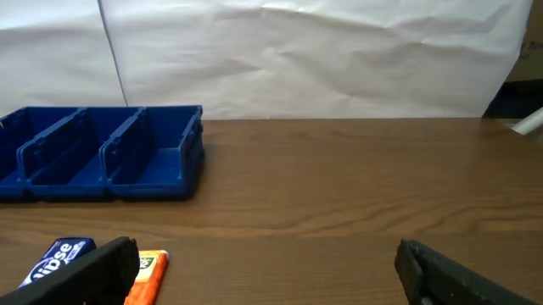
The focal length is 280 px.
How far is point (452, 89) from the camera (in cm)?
57.2
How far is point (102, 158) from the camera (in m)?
0.339
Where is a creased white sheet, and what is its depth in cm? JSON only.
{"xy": [265, 58], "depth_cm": 53.1}
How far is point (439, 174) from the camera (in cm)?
43.2
